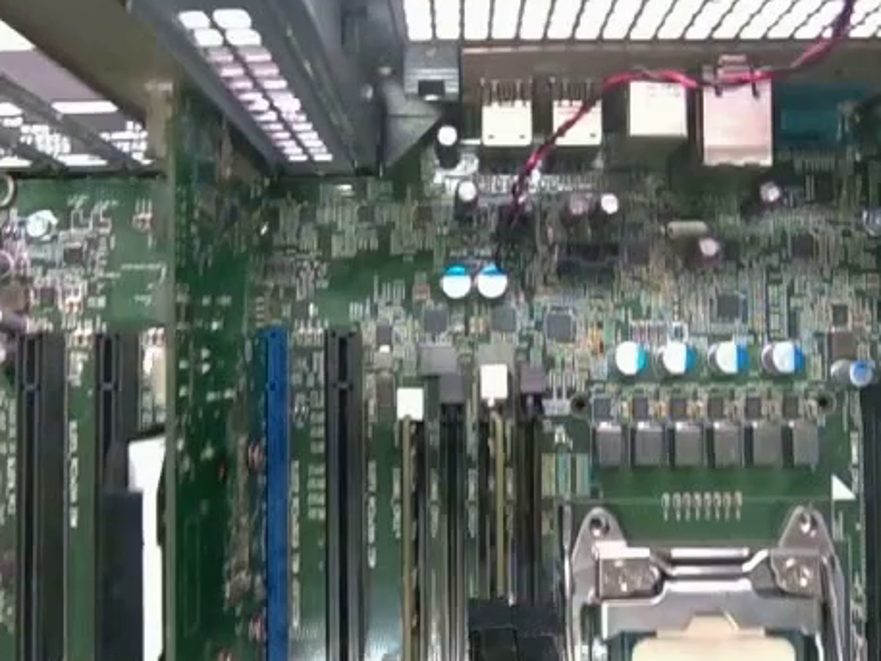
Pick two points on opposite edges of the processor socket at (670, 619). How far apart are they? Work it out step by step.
Real size ≈ 7.5 cm
Edge pixels: (569, 619), (847, 619)
Size in pixels = 847 − 569 = 278 px
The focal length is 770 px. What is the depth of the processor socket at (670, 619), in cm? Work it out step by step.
Distance = focal length × real size ÷ size in pixels = 770 × 7.5 ÷ 278 = 20.8 cm
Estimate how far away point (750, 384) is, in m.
0.207
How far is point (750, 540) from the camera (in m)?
0.205
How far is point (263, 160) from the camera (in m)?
0.191
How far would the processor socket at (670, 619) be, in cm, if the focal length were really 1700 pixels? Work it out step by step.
Distance = focal length × real size ÷ size in pixels = 1700 × 7.5 ÷ 278 = 45.9 cm
